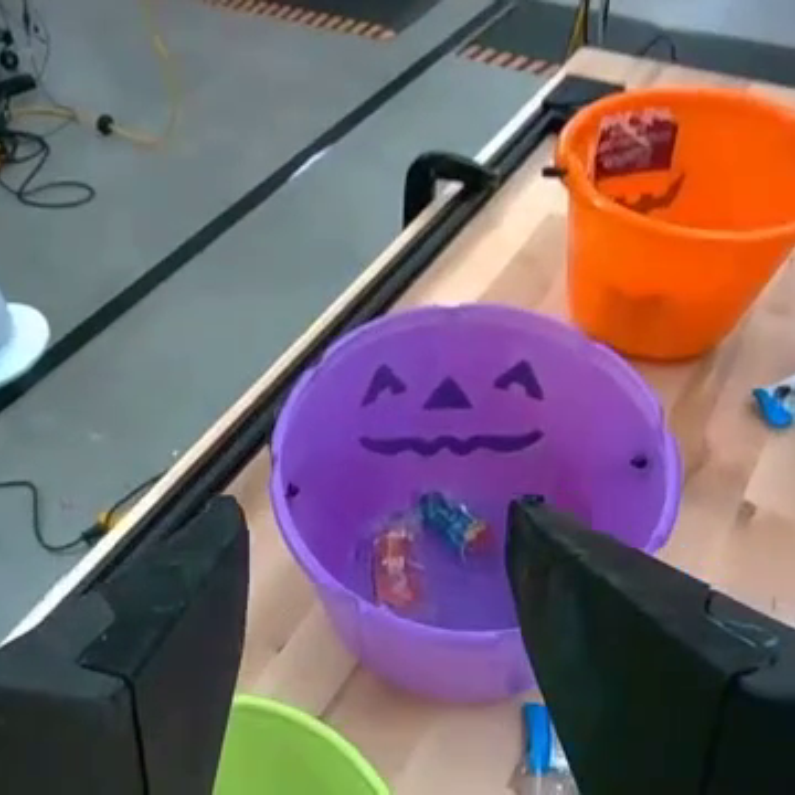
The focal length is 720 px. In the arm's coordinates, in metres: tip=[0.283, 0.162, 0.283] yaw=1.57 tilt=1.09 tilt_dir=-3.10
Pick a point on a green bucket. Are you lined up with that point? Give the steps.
Green bucket: pixel (299, 758)
Where the gripper would land if lowered straight down: below the image
Offset right in the image: about -0.035 m
Offset up in the image: about 0.025 m
Image right, in the arm's axes = (cos(yaw), sin(yaw)) = (cos(1.57), sin(1.57)) = (0.001, 1.000)
Image up, in the arm's axes = (-sin(yaw), cos(yaw)) = (-1.000, 0.001)
Move = offset right * image right + offset up * image up = -0.035 * (0.001, 1.000) + 0.025 * (-1.000, 0.001) = (-0.025, -0.035) m
New position = tip + move = (0.283, 0.162) + (-0.025, -0.035) = (0.258, 0.127) m
Distance to move = sqrt((-0.025)^2 + (-0.035)^2) = 0.043 m
Lined up (within 0.02 m)? 0.043 >= 0.02, so no
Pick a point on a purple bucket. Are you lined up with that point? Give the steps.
Purple bucket: pixel (475, 497)
Where the gripper would land if lowered straight down: below the image
Offset right in the image: about 0.063 m
Offset up in the image: about 0.190 m
Image right, in the arm's axes = (cos(yaw), sin(yaw)) = (cos(1.57), sin(1.57)) = (0.001, 1.000)
Image up, in the arm's axes = (-sin(yaw), cos(yaw)) = (-1.000, 0.001)
Move = offset right * image right + offset up * image up = 0.063 * (0.001, 1.000) + 0.190 * (-1.000, 0.001) = (-0.190, 0.063) m
New position = tip + move = (0.283, 0.162) + (-0.190, 0.063) = (0.093, 0.225) m
Distance to move = sqrt((-0.190)^2 + 0.063^2) = 0.200 m
Lined up (within 0.02 m)? 0.200 >= 0.02, so no
